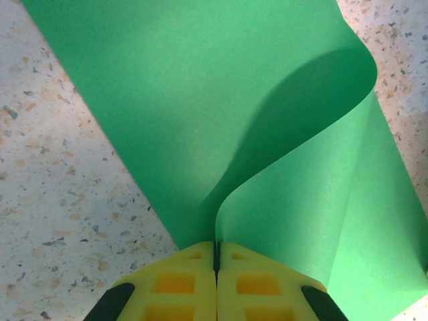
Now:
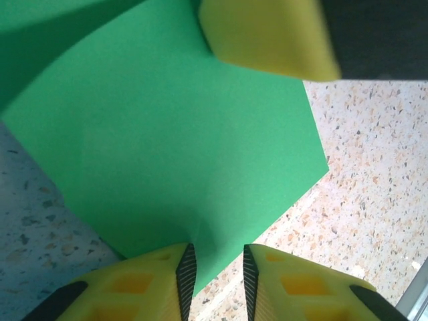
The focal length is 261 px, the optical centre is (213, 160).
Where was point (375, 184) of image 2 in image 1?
out of view
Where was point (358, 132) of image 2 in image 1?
out of view
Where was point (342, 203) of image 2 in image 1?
out of view
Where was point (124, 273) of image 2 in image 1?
on the gripper
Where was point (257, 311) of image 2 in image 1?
on the gripper
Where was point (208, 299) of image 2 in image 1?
out of view
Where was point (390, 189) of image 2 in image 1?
out of view
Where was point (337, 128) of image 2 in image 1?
out of view
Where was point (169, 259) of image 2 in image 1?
on the gripper
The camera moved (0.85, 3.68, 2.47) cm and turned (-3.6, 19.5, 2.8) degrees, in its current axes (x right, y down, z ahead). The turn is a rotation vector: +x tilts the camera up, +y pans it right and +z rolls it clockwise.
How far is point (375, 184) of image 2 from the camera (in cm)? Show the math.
In image 1: out of view, so can't triangulate
Estimated depth ≈ 15.0 cm
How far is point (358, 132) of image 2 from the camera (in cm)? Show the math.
In image 1: out of view, so can't triangulate
Estimated depth ≈ 13.4 cm
